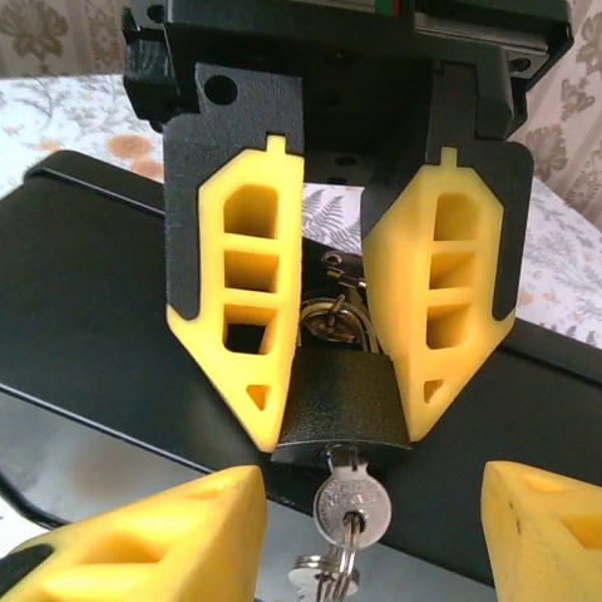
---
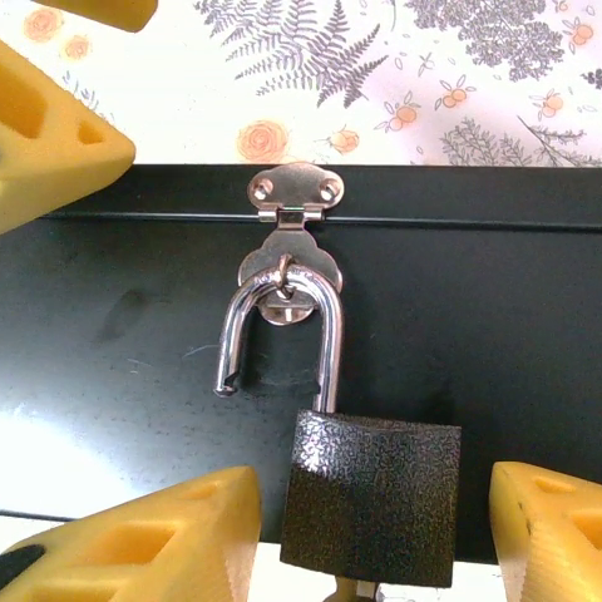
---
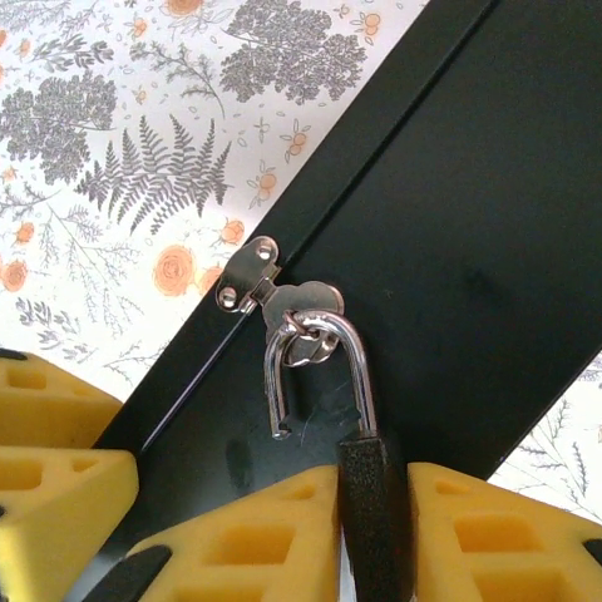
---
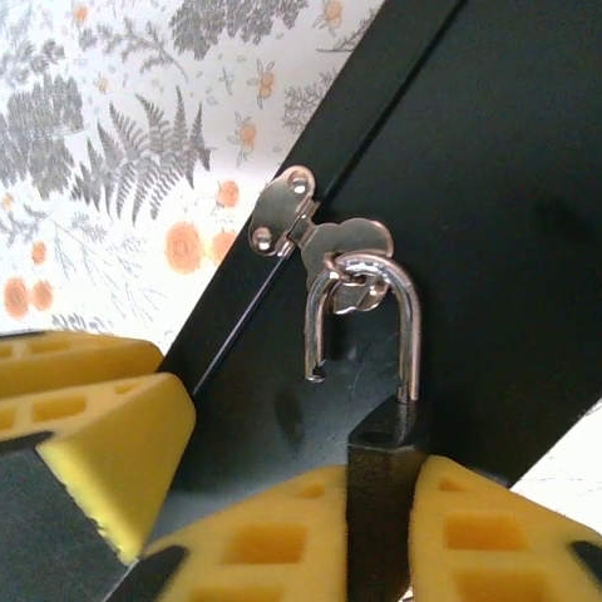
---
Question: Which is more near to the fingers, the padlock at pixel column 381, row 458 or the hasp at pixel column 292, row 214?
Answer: padlock

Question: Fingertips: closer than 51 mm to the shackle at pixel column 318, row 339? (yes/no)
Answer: yes

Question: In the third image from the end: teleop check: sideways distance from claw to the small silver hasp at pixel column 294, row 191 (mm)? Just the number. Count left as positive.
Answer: 18

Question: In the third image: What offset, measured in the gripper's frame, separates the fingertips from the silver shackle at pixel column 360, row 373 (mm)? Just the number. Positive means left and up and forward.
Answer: (3, 16, 15)

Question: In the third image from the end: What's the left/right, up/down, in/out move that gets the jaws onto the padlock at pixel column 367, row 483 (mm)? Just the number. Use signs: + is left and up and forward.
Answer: (1, 11, -9)

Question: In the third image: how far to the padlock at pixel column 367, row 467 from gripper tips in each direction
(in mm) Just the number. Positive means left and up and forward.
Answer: (1, 11, -6)

